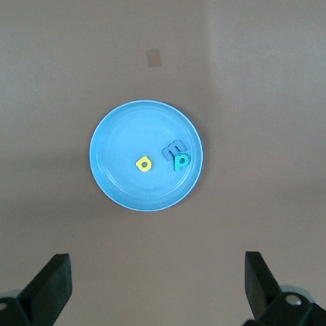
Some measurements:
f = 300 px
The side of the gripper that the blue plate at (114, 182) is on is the left.
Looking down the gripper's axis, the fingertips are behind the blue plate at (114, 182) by 14.6 inches.
